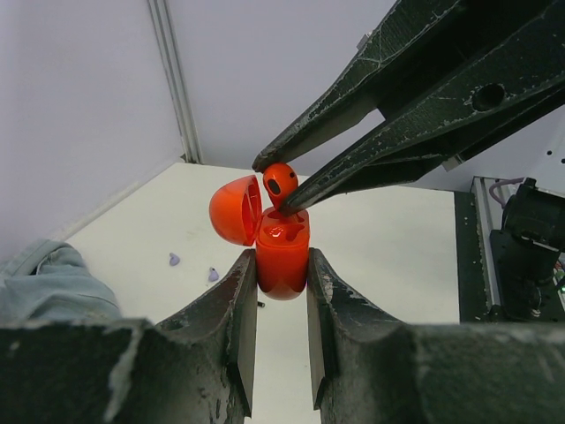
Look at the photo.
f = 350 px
is pixel (396, 47) further away than 6.4 centimeters from cam
Answer: Yes
distance from camera to pixel (370, 64)?
Answer: 11.9 centimeters
How far from pixel (411, 237) is pixel (370, 64)?
Answer: 53.0 centimeters
